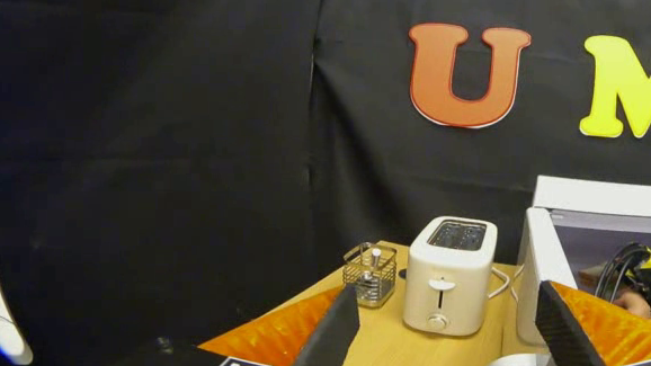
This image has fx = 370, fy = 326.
Point (208, 37) appears at a camera distance of 65.7 cm.
The range from the camera to point (272, 105) is 81.1 cm.
The white toaster at (448, 275) has a depth from the camera of 43.2 cm.
Looking at point (435, 117) and point (329, 143), the one further back is point (329, 143).
From where the picture was taken, point (178, 257) is about 72.2 cm away.
Seen from the camera, point (611, 18) lies at a depth of 55.0 cm.
Measured from the camera, point (255, 83) is 76.6 cm away.
